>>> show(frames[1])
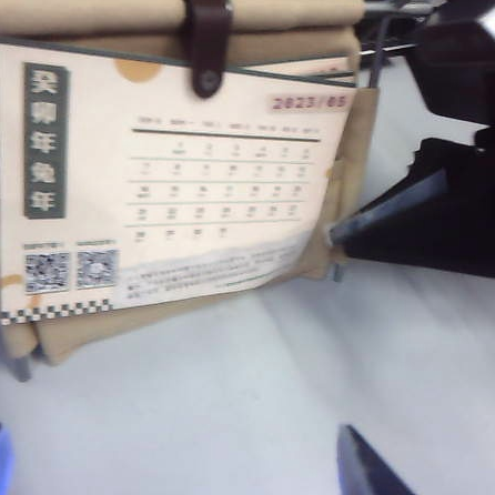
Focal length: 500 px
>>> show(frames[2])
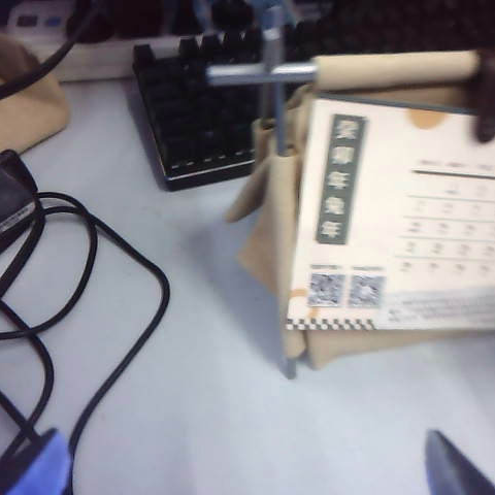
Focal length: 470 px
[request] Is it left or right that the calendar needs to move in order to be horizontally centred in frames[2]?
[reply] left
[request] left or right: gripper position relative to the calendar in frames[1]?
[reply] right
